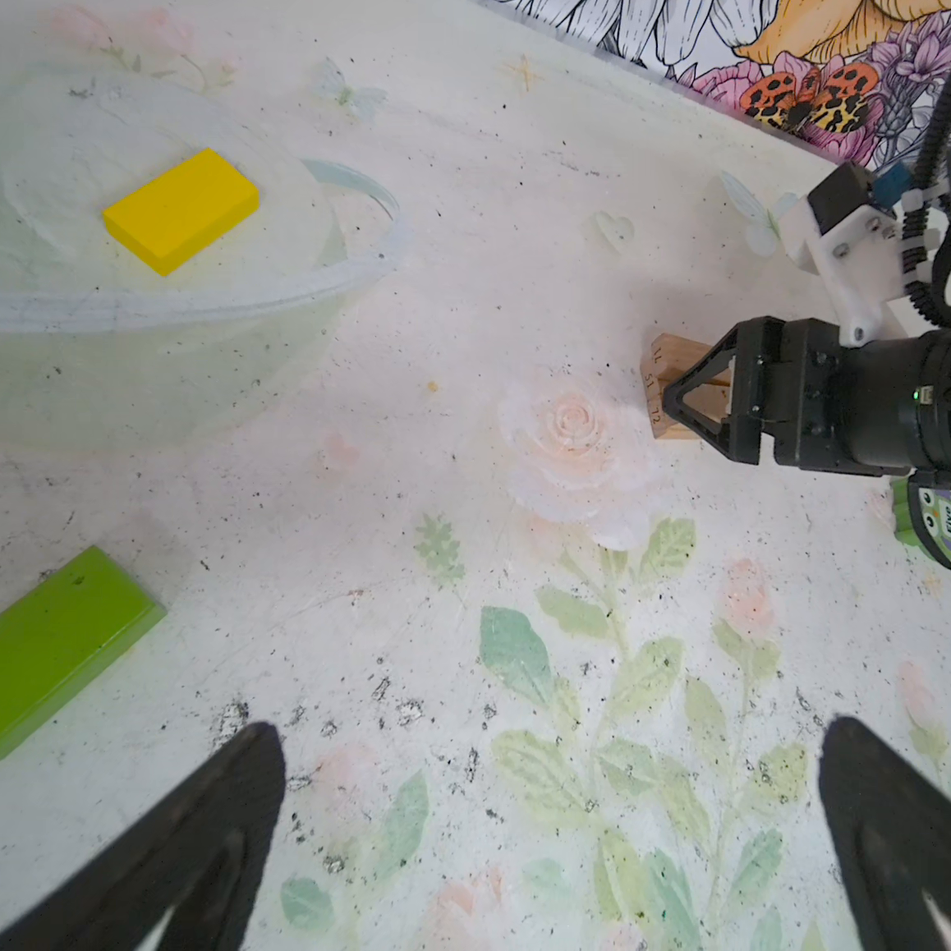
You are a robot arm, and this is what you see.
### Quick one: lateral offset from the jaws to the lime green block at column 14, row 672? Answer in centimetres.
left: 16.9 centimetres

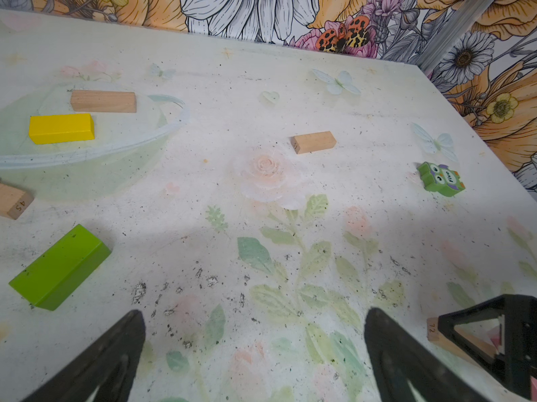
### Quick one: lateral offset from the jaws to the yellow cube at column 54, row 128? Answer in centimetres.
left: 23.7 centimetres

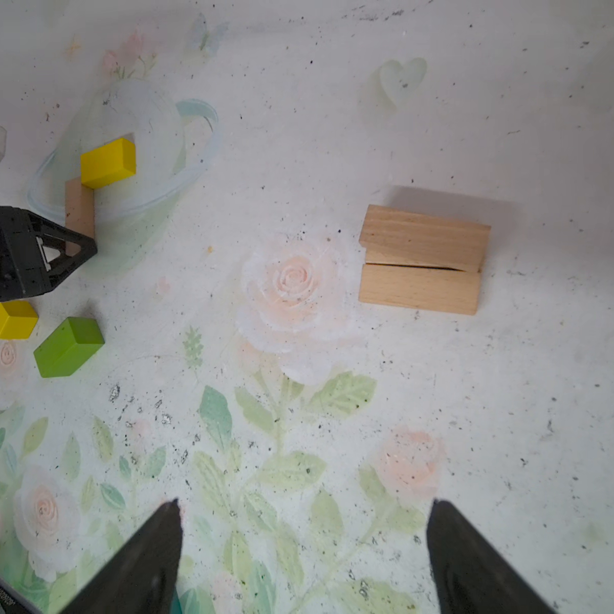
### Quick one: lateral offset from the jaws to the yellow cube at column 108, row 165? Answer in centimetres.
left: 19.2 centimetres

